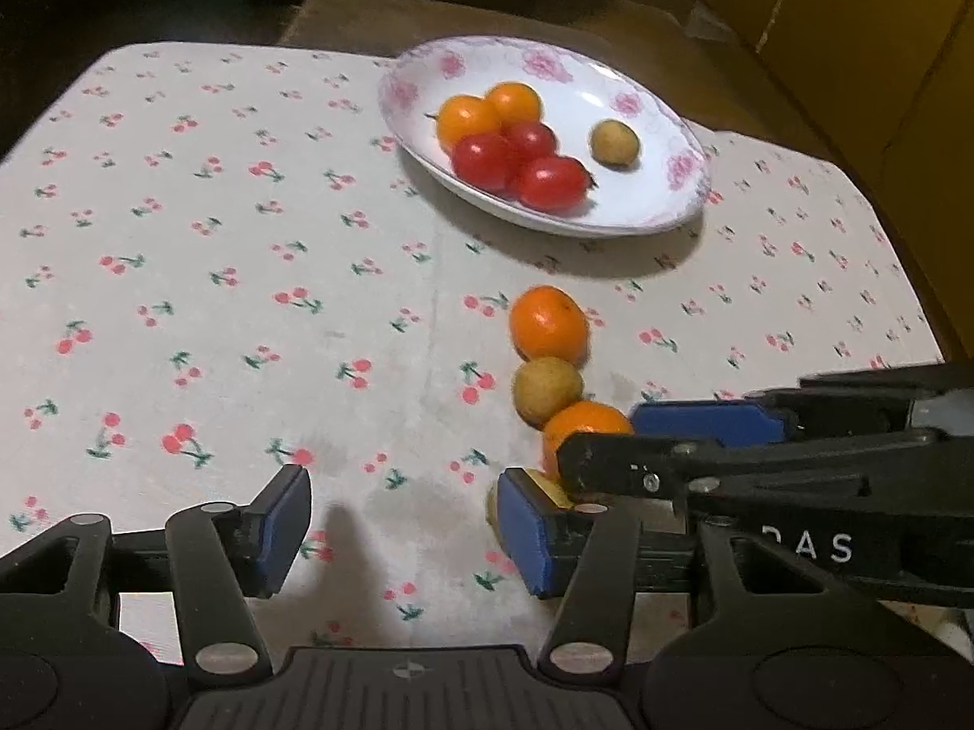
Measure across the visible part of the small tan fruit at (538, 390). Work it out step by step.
Physical size: about 2.6 cm
Opposite edges: (516, 407), (573, 366)
Size in the image = sqrt((573 - 516)^2 + (407 - 366)^2) = 70 px
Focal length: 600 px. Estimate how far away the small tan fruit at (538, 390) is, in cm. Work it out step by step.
Depth = focal length * physical size / size in the image = 600 * 2.6 / 70 = 22.3 cm
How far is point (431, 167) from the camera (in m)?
0.26
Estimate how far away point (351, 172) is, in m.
0.30
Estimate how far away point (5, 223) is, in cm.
24.3
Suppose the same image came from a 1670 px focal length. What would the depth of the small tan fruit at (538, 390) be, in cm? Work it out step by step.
Depth = focal length * physical size / size in the image = 1670 * 2.6 / 70 = 62.0 cm
